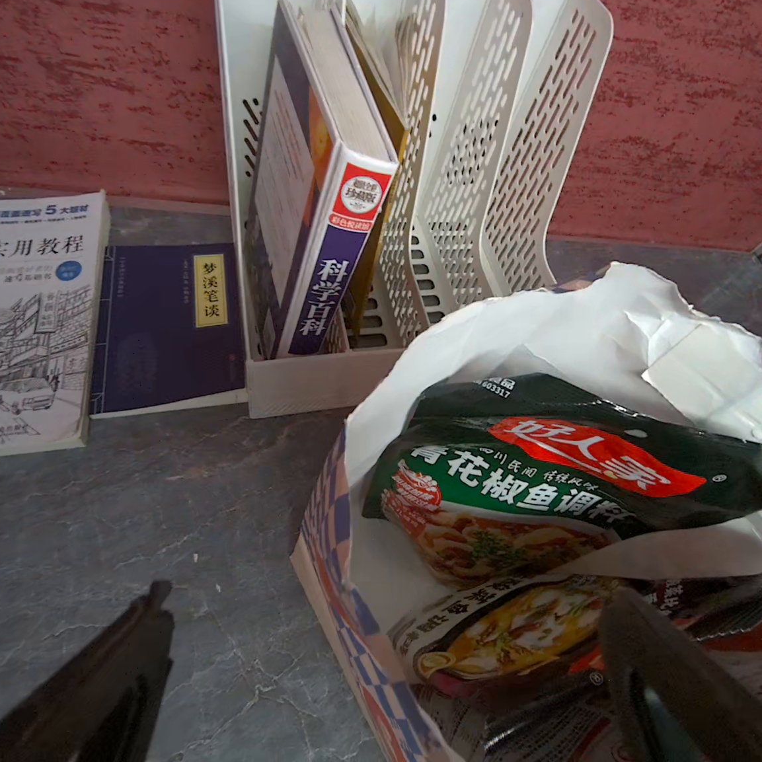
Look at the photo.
### Please tell me if, in the camera image, the end effector must shift up or down to be aimed at the white perforated basket at pixel column 508, row 39.
Up.

### How much do the fingers need to go left or right to get in line with the dark blue book at pixel column 169, row 322? Spell it out.
Twenty-one centimetres to the left.

### Going 20 centimetres along the direction the fingers point: short of the white perforated basket at pixel column 508, row 39 still? True or false?
True.

### How far away from the viewer does the large packet at pixel column 521, row 474 sit? Spell it out.
Twenty-seven centimetres.

